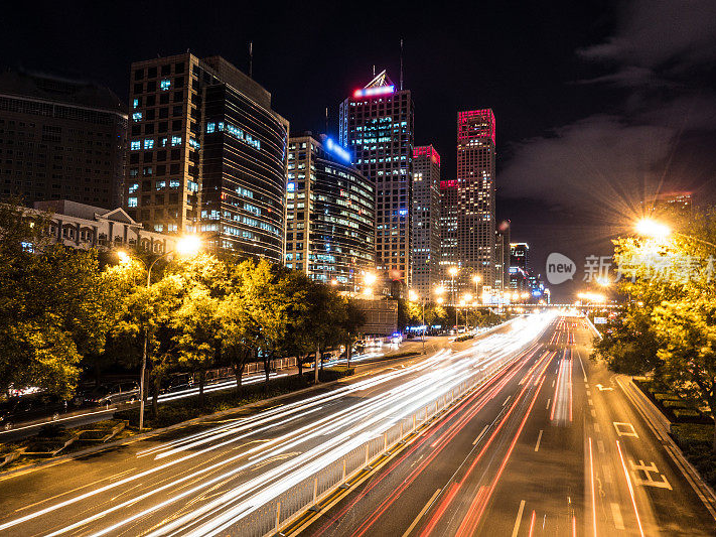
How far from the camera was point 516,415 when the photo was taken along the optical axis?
31708 mm

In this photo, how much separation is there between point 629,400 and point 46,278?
42.8m

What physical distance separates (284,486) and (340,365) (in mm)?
43376

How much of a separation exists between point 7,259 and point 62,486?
32.0 feet

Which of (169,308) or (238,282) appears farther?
(238,282)

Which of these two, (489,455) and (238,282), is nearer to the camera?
(489,455)

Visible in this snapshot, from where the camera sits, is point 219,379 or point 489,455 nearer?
point 489,455

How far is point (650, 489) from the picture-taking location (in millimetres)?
18299

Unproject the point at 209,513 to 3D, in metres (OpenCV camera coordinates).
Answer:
(-5.33, 8.83, 15.82)

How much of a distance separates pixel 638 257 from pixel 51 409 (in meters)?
39.8

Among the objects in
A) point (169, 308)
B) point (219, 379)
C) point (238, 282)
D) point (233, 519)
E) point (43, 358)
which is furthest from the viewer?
point (219, 379)

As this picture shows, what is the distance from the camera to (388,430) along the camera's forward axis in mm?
26620

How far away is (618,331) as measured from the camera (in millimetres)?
30156

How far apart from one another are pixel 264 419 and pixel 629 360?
24604 mm

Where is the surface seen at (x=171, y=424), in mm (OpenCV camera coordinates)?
(-12038, 10107, 28412)

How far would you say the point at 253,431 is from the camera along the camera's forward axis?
27380 mm

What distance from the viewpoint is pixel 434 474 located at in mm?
19961

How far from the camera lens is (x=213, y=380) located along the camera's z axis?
49.0 metres

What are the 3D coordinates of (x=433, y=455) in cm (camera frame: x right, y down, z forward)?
(392, 973, 2253)

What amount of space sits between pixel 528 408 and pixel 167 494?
26.6 m

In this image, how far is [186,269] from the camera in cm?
2791

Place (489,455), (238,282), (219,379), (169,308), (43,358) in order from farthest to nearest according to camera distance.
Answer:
(219,379), (238,282), (169,308), (489,455), (43,358)

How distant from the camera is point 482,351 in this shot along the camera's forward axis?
77315 millimetres
